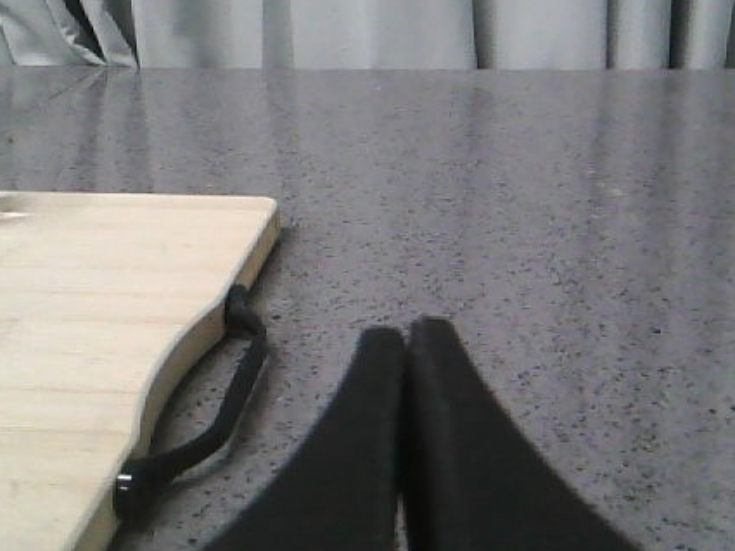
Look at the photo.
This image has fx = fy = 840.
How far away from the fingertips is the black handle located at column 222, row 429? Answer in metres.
Approx. 0.160m.
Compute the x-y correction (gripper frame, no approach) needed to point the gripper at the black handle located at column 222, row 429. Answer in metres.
Left: 0.057m / down: 0.097m.
